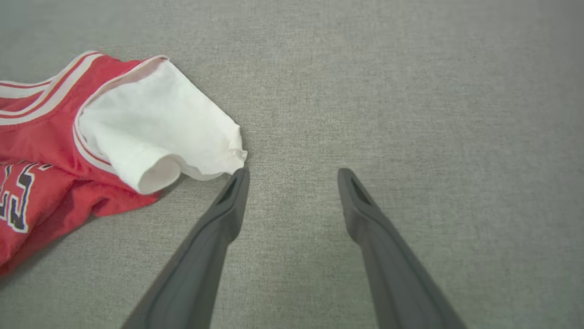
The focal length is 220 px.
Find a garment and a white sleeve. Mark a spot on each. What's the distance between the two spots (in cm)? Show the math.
Garment: pixel (116, 120), depth ≈ 13.9 cm
White sleeve: pixel (155, 127), depth ≈ 15.6 cm
Gap in the image plane ≈ 1.5 cm
Depth gap = 15.6 - 13.9 = 1.7 cm
Distance = √(gap in the image plane² + depth gap²) = √(1.5² + 1.7²) = 2.3 cm
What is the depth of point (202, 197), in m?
0.164
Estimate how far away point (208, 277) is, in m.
0.063
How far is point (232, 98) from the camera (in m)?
0.187
